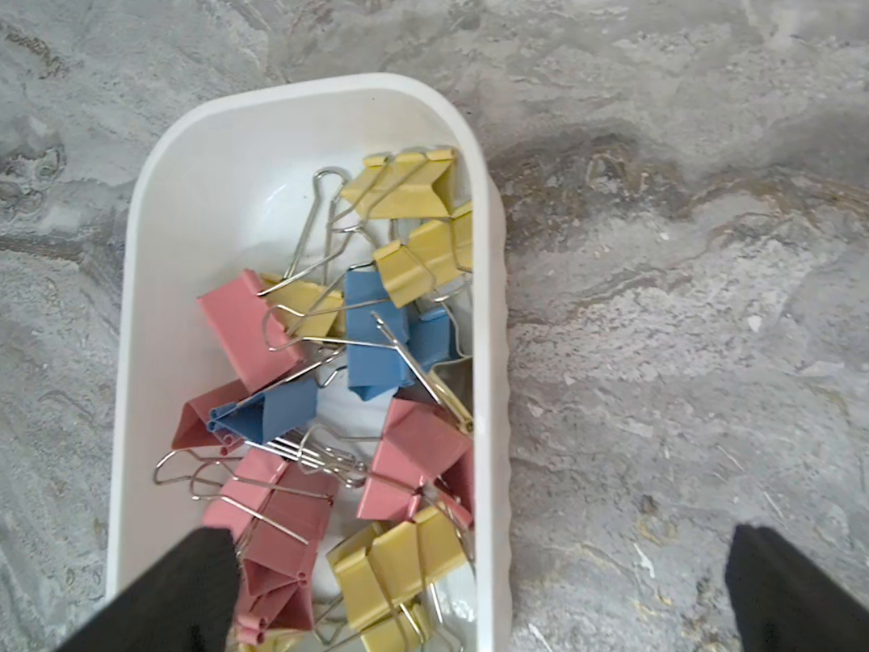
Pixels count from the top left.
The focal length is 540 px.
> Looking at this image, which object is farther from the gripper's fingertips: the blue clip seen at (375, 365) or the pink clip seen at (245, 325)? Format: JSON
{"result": "pink clip"}
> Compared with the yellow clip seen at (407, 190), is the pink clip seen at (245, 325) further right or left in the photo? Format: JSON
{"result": "left"}
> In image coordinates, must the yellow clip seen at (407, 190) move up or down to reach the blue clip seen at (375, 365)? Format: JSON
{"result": "down"}
